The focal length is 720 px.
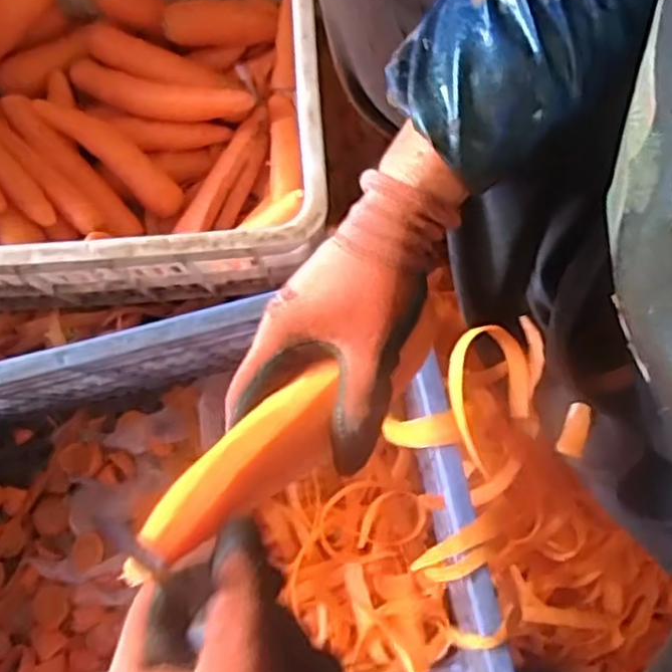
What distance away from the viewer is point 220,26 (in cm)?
78.5

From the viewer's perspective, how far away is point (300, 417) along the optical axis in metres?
0.336

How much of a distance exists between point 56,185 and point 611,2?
1.866ft

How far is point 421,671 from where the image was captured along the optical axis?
658 mm

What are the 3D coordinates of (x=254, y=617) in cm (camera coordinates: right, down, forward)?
(-2.9, 10.2, 27.1)

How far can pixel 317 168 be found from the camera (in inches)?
22.50

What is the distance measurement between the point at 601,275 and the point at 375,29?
199 millimetres

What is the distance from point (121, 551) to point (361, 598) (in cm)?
26.0

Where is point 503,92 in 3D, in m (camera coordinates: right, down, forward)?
(0.082, -0.118, 0.336)

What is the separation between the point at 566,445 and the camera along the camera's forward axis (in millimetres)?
514

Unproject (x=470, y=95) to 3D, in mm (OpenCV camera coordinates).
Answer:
(66, -116, 336)

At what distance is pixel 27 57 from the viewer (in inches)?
30.33

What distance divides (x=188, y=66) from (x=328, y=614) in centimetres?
59.6

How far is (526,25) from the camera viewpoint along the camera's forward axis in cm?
33.1

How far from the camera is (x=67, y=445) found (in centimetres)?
79.4

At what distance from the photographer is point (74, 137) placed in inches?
29.62
